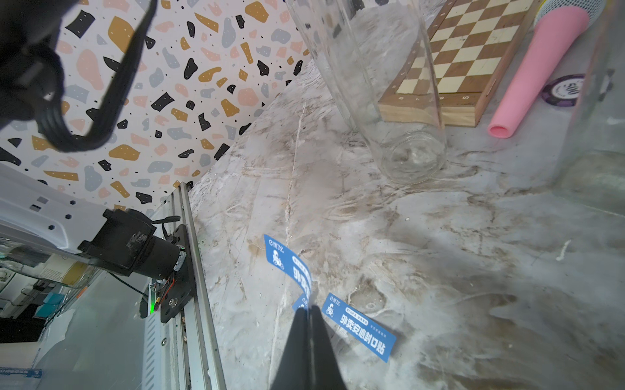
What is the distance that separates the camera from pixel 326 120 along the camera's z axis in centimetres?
41.7

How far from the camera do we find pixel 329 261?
0.258 m

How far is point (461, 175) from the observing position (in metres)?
0.227

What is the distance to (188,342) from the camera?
31.0 cm

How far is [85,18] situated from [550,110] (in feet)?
2.595

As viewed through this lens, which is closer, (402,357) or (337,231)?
(402,357)

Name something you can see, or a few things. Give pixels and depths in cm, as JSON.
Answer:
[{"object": "purple chip", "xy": [563, 89], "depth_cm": 21.5}, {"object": "blue label", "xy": [360, 332], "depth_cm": 20.0}]

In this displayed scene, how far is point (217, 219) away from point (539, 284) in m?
0.456

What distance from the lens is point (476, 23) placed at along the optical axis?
29.0cm

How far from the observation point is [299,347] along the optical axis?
0.231 feet

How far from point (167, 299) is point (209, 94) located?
19.47 inches

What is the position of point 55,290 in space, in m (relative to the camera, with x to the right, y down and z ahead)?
(-0.830, 0.297, 0.717)

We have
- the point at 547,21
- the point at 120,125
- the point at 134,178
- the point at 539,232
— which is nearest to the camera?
the point at 539,232

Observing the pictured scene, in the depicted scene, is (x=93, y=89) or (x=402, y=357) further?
(x=93, y=89)

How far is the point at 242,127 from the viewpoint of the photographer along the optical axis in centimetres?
69.3

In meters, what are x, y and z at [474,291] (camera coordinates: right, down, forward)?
(0.133, 0.073, 0.174)

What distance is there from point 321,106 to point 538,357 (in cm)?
43.2

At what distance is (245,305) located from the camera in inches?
11.45
